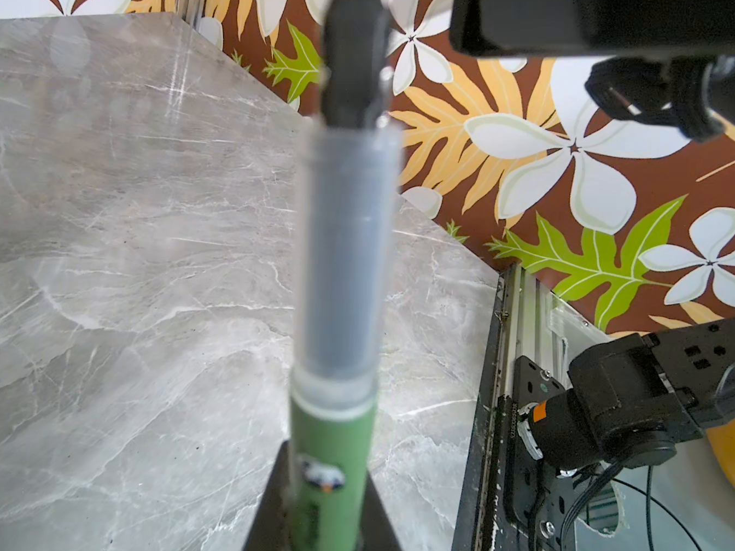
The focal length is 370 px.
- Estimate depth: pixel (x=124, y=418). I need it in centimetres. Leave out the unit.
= 24.0
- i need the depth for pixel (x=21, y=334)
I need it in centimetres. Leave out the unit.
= 23.0
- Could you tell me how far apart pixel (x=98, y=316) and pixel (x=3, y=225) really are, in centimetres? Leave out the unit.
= 10.8
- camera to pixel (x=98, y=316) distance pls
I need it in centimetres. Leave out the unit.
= 26.4
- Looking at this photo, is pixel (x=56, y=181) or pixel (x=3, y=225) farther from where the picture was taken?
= pixel (x=56, y=181)
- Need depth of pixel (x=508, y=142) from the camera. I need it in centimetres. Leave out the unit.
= 58.3
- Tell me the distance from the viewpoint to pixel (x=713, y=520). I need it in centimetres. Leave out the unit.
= 53.7
